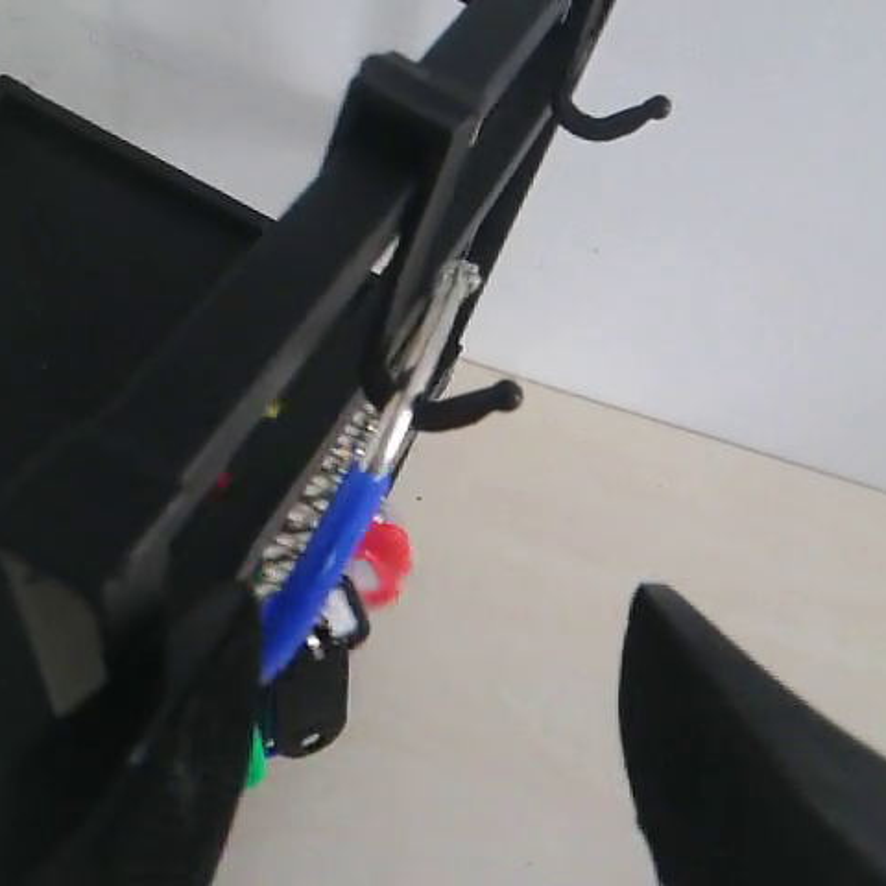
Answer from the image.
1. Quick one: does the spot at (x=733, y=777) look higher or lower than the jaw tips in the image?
lower
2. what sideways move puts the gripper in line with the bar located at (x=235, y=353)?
left by 0.021 meters
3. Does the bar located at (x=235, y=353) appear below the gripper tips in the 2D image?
no
